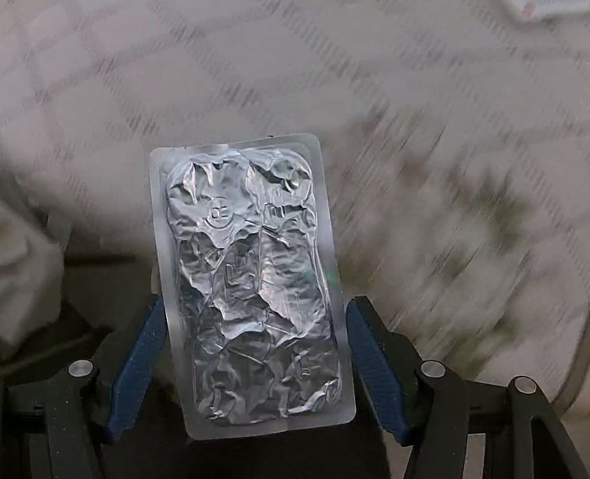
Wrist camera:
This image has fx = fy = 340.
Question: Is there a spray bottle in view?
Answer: No, there's no spray bottle in view.

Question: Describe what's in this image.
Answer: A gripper with dark arms and blue pads is around a shiny, crinkled foil pack, above a pale patterned fabric surface.

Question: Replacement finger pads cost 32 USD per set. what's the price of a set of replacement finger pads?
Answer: 32 USD

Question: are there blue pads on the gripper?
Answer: Yes, both gripper fingers have blue pads.

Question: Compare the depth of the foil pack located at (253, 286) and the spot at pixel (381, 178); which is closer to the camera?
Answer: The foil pack located at (253, 286)

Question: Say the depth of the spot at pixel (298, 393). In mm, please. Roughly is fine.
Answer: 120 millimetres

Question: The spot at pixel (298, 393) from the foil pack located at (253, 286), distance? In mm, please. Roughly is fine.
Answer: 45 millimetres

